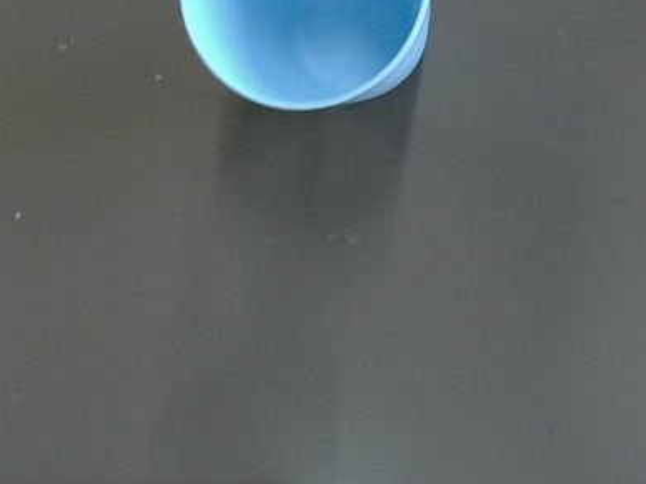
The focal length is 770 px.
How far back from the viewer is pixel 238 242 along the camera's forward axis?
0.322 metres

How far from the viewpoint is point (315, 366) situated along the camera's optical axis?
319mm

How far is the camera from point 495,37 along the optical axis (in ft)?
0.948

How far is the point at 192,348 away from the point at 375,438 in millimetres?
85

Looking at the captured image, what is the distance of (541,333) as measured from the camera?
296 mm

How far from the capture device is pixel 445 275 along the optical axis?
30.3cm

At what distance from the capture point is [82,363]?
1.129ft

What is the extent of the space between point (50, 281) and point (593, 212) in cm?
22.9

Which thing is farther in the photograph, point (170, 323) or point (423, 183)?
point (170, 323)

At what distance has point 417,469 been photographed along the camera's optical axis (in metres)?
0.313

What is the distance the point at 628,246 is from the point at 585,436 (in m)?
0.075

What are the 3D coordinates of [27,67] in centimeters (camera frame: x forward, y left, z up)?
(33.8, 12.8, 7.6)

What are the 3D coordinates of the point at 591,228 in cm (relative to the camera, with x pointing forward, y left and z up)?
(28.7, -10.2, 0.5)

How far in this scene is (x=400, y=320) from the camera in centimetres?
30.9

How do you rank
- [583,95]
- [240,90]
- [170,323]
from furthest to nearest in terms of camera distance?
[170,323] > [583,95] > [240,90]

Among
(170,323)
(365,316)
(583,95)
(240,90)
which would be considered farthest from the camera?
(170,323)

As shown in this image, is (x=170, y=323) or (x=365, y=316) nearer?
(x=365, y=316)

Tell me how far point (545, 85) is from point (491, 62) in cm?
2.2

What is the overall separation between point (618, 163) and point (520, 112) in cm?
4.2

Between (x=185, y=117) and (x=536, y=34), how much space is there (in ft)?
0.481

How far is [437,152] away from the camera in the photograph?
29.9cm

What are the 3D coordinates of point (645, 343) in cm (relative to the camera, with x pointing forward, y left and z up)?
(28.7, -12.1, -3.8)

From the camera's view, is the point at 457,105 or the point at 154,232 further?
the point at 154,232
